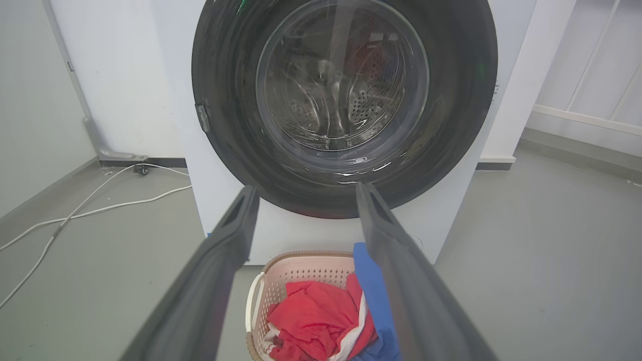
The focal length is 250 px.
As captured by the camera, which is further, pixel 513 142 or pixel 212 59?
pixel 513 142

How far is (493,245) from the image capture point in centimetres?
78.7

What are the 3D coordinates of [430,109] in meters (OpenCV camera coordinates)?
(0.196, -0.113, 0.431)

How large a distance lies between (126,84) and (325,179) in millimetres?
987

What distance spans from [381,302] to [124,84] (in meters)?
1.195

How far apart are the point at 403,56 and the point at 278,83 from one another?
224 millimetres

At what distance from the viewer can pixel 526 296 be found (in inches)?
24.73

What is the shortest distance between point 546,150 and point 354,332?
5.353 feet

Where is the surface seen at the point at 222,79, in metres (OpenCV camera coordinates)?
(-0.157, -0.152, 0.393)

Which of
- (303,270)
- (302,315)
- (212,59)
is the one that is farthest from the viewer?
(303,270)

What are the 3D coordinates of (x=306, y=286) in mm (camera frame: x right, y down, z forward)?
(-28, 250, 540)

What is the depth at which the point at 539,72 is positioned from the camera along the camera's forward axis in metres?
0.986

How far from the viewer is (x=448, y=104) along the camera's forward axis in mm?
416

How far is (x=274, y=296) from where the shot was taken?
0.537 m

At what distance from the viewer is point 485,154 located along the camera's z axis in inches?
45.94

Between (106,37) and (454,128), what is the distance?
47.11 inches

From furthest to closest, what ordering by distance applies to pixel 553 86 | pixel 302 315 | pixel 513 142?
pixel 553 86 → pixel 513 142 → pixel 302 315

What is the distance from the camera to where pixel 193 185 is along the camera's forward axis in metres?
0.518

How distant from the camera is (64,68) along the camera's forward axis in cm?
89.5

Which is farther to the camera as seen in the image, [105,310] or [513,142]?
[513,142]

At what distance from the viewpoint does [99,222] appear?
823 mm

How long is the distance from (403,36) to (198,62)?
32.6 centimetres

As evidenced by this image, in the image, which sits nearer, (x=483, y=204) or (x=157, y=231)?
(x=157, y=231)
